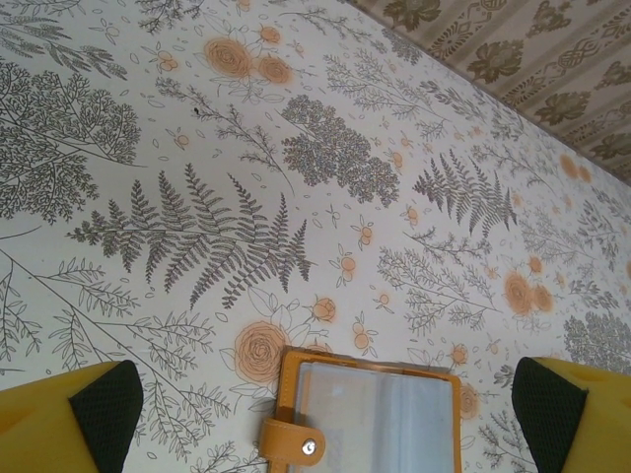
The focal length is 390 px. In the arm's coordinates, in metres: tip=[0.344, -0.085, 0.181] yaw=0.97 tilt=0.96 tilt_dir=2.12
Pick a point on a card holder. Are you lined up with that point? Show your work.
Card holder: at (351, 416)
Where the gripper would land if it went straight down: (187, 390)
Offset right in the picture ≈ 0.109 m
Offset up in the picture ≈ -0.017 m
Picture right, in the arm's axes = (cos(yaw), sin(yaw)) = (cos(0.97), sin(0.97)) = (0.565, 0.825)
Picture up, in the arm's axes = (-sin(yaw), cos(yaw)) = (-0.825, 0.565)
Move = offset right × picture right + offset up × picture up = 0.109 × (0.565, 0.825) + (-0.017) × (-0.825, 0.565) = (0.076, 0.080) m
Goal = tip + move = (0.344, -0.085) + (0.076, 0.080) = (0.420, -0.005) m
Length of the move = √(0.076² + 0.080²) = 0.110 m
Lined up (within 0.02 m)? 0.110 ≥ 0.02, so no
